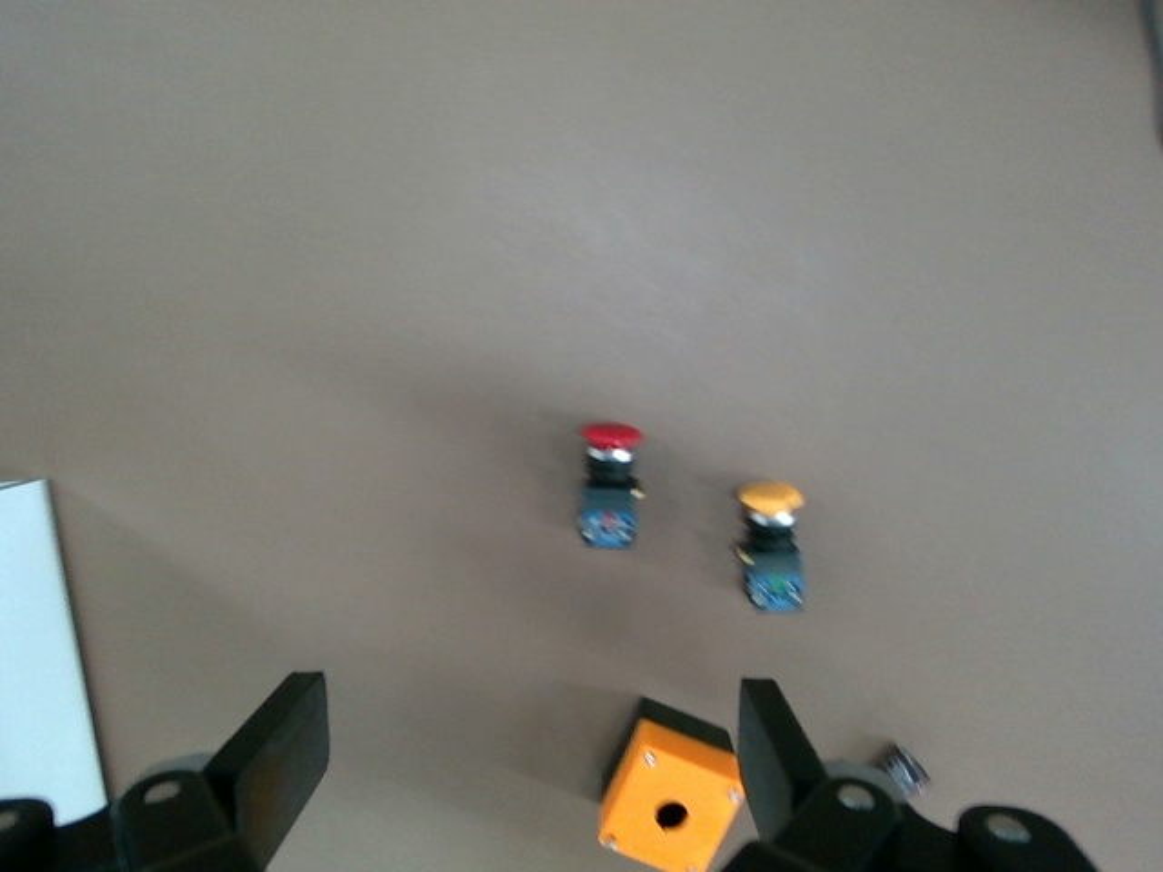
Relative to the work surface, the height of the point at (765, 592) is 3 cm.
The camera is 47 cm above the work surface.
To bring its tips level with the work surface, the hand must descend 32 cm.
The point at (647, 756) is 6 cm above the work surface.
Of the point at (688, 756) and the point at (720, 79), the point at (688, 756) is higher.
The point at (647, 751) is 6 cm above the work surface.
